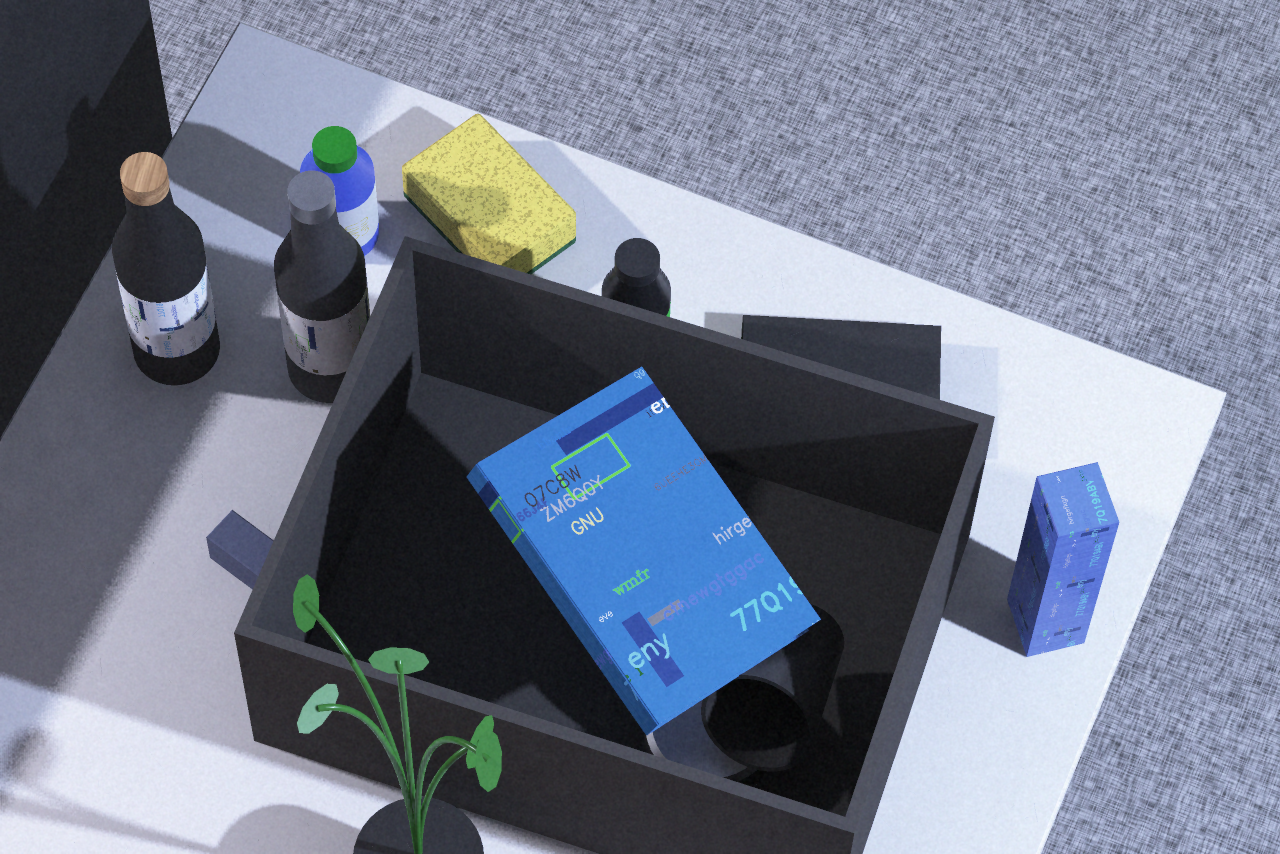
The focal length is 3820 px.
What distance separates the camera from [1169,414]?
2621 millimetres

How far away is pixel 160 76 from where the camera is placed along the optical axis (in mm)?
2897

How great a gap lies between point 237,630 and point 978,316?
1.991 ft

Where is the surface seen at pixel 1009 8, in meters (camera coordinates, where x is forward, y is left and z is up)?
(3.814, -0.369, 0.418)

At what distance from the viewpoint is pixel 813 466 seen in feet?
8.36

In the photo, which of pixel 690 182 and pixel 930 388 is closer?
pixel 930 388

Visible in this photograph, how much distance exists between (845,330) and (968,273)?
1.07 meters

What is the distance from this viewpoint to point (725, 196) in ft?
12.16

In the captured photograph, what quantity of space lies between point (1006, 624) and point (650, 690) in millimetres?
310

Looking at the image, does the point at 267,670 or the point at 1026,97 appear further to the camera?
the point at 1026,97

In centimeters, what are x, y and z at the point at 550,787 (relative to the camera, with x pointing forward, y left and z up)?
(239.3, 5.6, -22.6)

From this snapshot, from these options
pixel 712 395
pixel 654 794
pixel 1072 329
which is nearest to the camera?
pixel 654 794

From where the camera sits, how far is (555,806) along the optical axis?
2.42 metres

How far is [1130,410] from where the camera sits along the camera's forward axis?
2.62 m

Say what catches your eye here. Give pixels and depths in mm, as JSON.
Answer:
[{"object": "box", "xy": [1062, 558], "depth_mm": 2404}, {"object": "bottle", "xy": [319, 289], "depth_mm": 2483}]

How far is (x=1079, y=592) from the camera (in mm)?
2460

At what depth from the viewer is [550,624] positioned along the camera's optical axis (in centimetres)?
253.6

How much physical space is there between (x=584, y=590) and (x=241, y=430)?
0.35 metres
